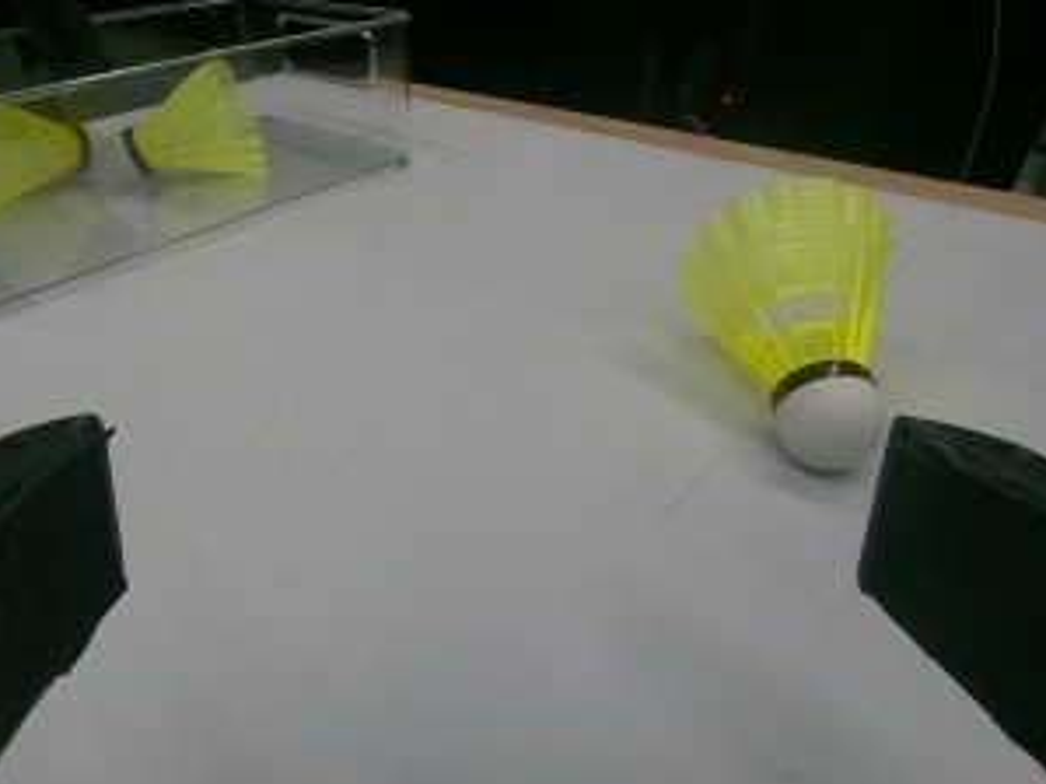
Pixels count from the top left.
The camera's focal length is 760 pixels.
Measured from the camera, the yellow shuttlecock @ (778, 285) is 22.0 cm away.
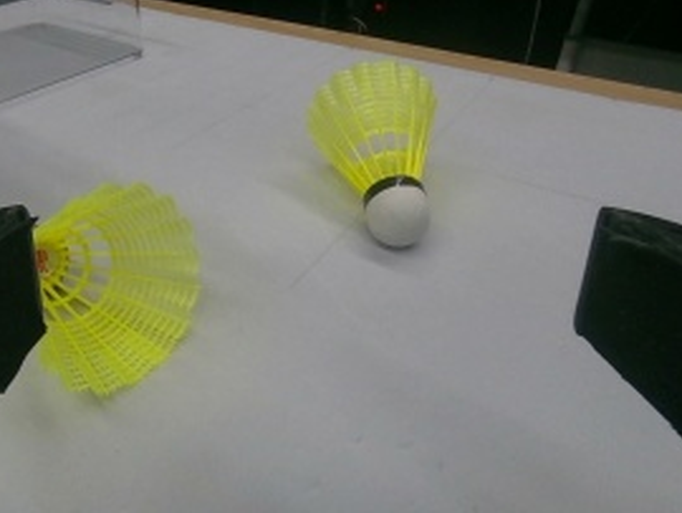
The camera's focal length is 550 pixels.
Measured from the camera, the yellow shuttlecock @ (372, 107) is 24.9 cm away.
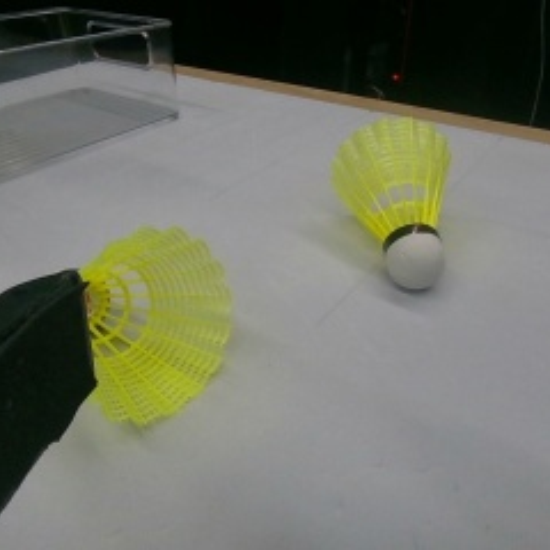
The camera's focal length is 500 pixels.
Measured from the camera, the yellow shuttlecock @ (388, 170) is 24.3 cm away.
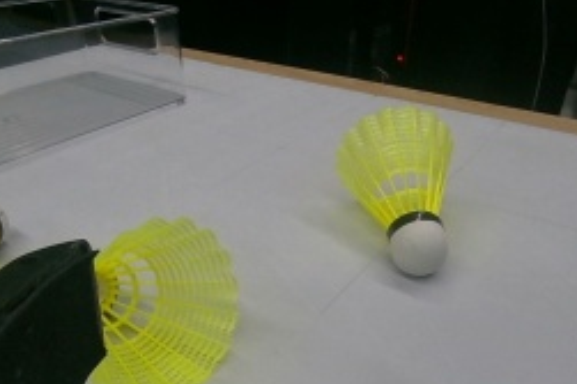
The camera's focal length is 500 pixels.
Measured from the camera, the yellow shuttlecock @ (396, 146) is 25.0 cm away.
